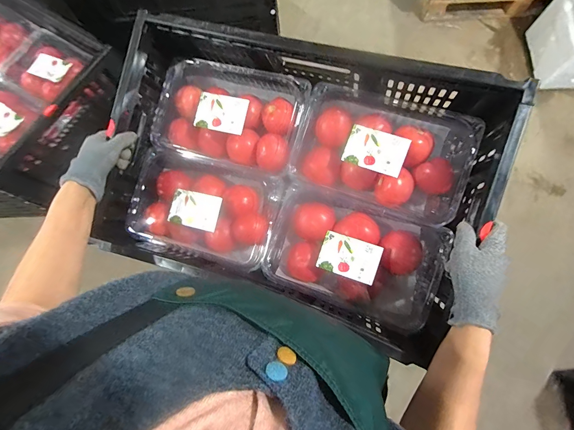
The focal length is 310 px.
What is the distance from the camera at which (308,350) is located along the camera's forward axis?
238 millimetres

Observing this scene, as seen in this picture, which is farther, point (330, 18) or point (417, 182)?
point (330, 18)

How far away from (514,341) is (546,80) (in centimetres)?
131.3

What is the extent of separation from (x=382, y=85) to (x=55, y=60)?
798 mm

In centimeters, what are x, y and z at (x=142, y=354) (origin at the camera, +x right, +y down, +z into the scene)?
(-9.1, 8.8, 19.2)

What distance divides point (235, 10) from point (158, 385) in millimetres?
1192

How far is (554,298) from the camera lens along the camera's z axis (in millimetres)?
1383

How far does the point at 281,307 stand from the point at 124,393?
0.467ft

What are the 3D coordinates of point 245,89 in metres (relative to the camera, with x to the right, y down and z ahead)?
(-0.079, -0.241, 0.595)

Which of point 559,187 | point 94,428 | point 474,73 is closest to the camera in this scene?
point 94,428

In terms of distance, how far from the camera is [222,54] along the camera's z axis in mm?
538

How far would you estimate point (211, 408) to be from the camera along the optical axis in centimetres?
18.4

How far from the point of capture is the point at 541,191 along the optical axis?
145.8 cm

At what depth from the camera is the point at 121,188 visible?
0.57m

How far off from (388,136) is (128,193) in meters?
0.47

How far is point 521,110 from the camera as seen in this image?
37.7 centimetres

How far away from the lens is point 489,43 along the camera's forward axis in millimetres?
1728

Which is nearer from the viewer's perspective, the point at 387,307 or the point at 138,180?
the point at 387,307

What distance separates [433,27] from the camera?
5.712 feet

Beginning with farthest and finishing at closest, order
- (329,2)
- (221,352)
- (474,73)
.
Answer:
(329,2) → (474,73) → (221,352)

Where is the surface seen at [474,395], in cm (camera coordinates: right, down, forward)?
(20.8, 20.1, 33.0)

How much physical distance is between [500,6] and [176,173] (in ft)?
6.80

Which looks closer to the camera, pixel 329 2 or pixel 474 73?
pixel 474 73
